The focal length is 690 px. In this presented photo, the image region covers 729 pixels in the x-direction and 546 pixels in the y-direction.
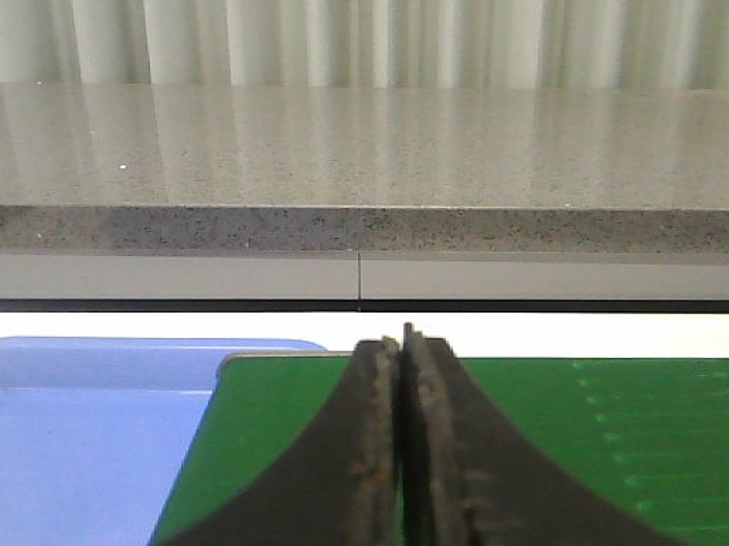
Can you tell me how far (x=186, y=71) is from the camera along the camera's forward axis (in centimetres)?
106.6

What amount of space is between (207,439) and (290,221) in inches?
10.16

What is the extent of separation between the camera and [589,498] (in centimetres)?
7.1

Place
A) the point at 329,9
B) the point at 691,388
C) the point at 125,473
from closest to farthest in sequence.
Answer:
the point at 691,388, the point at 125,473, the point at 329,9

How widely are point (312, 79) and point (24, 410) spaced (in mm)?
697

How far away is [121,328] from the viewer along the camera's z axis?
0.580m

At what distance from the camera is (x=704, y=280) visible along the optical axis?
1.878 feet

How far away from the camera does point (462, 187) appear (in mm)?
601

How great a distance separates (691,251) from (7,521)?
1.662ft

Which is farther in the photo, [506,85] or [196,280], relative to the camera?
[506,85]

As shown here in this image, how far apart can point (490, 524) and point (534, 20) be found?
1.018 metres

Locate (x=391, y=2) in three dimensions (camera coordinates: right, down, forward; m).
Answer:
(0.039, -0.394, 0.988)

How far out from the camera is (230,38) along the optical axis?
1.033m

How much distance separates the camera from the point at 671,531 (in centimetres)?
27.6

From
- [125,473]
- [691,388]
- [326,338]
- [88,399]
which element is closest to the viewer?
[691,388]

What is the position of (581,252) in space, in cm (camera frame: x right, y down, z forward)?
(17.8, -1.7, 56.4)

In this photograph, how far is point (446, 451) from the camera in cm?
8.2

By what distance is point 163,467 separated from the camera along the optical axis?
419mm

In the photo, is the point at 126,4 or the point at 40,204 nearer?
the point at 40,204

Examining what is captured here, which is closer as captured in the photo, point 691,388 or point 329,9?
point 691,388

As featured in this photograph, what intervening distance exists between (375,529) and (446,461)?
1.3 cm

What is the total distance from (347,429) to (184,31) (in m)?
1.063

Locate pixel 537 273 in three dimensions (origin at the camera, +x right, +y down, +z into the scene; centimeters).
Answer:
(14.5, 0.1, 58.0)
